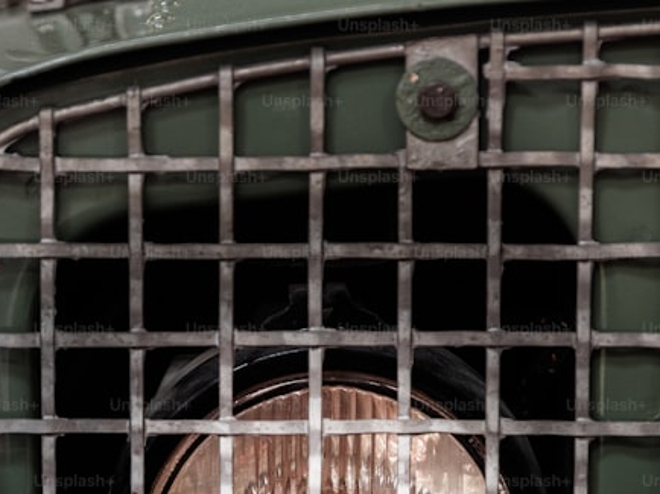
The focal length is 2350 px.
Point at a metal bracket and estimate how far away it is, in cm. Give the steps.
Location: (441, 102)
Opposite edges: (440, 167), (443, 38)
Apparent span = sqrt((443 - 440)**2 + (167 - 38)**2) = 129 px
True span ~ 4.5 cm
Depth = focal length * true span / apparent span = 2350 * 4.5 / 129 = 82.0 cm
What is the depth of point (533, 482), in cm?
86.6
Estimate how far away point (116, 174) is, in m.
0.817
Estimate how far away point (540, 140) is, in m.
0.817
